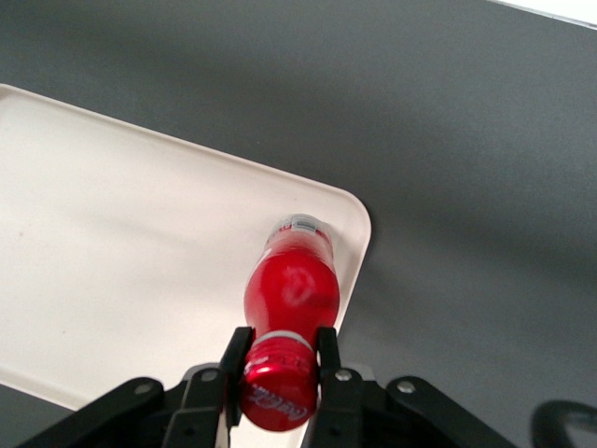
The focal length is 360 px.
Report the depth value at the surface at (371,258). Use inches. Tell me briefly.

Around 12.6 inches.

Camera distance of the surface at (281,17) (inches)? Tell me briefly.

12.5 inches, roughly.

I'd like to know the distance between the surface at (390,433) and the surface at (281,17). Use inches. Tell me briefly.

Approximately 13.0 inches.

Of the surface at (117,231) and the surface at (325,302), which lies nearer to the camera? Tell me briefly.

The surface at (325,302), I think.

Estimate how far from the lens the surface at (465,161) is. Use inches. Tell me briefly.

It's about 12.3 inches away.

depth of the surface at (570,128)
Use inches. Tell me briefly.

About 12.0 inches from the camera.

